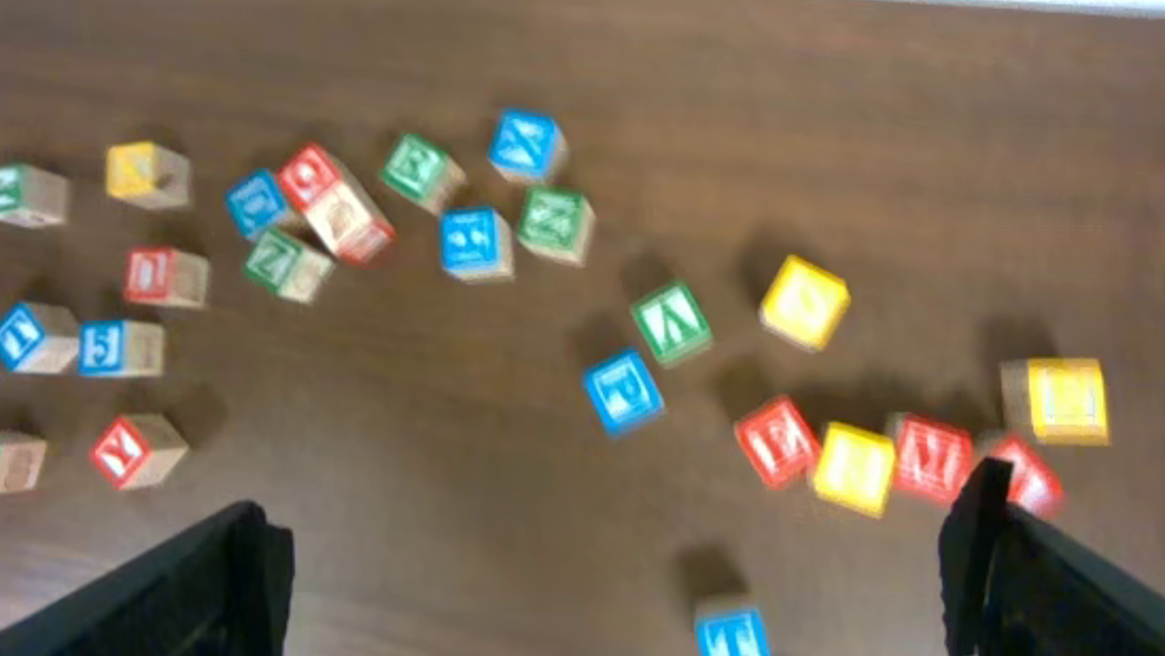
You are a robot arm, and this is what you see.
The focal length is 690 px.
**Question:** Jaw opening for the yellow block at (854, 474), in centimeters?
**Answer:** Approximately 3.2 centimeters.

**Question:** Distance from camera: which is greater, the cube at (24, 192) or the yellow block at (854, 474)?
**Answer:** It's the cube.

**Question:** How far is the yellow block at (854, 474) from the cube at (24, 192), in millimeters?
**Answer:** Close to 505 millimeters.

